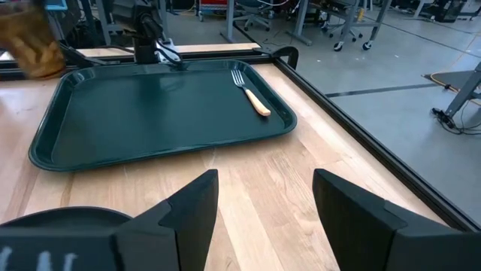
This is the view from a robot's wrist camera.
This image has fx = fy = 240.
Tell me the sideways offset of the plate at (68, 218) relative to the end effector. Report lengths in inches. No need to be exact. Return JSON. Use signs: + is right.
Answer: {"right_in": -8}
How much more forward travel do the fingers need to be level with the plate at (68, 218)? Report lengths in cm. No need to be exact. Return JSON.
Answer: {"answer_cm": 13}
